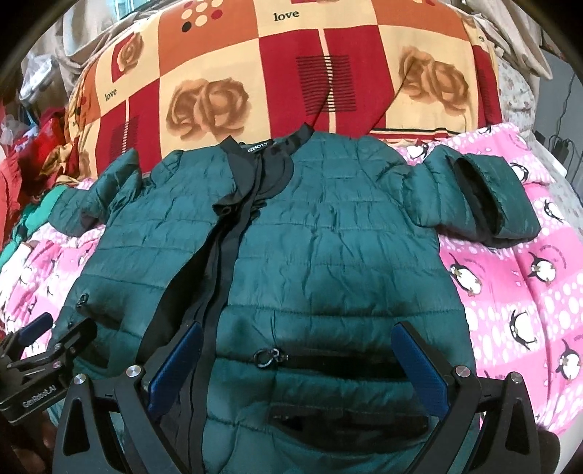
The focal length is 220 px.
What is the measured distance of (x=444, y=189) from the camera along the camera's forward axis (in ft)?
0.675

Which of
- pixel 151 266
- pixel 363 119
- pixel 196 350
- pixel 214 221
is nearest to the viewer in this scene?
pixel 196 350

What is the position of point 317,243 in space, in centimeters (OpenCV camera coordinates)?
(2.2, -1.4, 20.8)

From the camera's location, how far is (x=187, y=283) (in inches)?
7.18

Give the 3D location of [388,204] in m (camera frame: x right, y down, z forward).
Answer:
(0.110, -0.063, 0.239)

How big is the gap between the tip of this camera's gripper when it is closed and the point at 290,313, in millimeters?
35

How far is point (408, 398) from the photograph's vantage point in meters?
0.115

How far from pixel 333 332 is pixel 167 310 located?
0.134m

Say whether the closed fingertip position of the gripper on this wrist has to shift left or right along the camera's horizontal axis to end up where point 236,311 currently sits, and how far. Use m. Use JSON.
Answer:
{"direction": "left", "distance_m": 0.046}

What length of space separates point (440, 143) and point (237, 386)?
482 millimetres

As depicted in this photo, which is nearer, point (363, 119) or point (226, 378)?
point (226, 378)

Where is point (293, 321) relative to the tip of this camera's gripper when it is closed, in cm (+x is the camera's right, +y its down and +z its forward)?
(-0.1, 0.9, 3.0)

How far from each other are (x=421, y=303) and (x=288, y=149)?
30.6 cm

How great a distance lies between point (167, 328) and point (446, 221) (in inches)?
11.26

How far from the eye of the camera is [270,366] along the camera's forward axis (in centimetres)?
14.0

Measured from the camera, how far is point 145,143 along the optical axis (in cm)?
40.5

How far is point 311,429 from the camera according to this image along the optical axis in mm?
111

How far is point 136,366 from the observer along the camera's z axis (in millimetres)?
64

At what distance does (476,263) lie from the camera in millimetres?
209

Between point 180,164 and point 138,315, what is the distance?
0.312m

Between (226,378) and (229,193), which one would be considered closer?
(226,378)

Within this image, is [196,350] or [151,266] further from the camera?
[151,266]

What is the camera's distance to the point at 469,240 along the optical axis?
0.239m

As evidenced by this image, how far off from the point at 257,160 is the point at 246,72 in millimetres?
233

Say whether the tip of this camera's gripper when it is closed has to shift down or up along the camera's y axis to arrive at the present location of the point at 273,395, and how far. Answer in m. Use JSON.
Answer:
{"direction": "down", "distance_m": 0.053}

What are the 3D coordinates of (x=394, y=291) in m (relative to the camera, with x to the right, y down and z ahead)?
(0.081, 0.026, 0.167)

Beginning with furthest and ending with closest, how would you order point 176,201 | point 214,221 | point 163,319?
point 176,201, point 214,221, point 163,319
